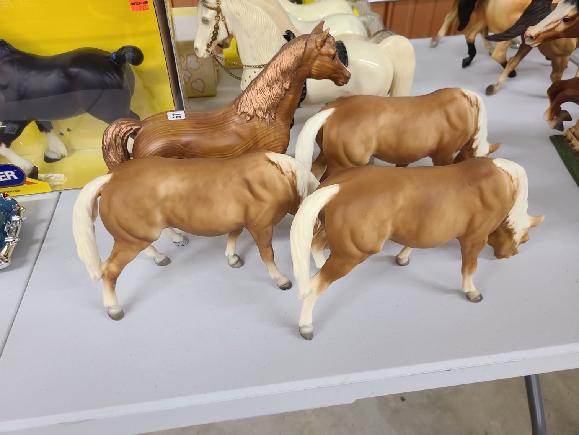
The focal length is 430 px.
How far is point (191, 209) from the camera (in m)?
0.38
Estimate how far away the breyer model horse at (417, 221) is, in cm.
40.8
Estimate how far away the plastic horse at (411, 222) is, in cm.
40.8
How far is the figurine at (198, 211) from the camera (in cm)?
42.6
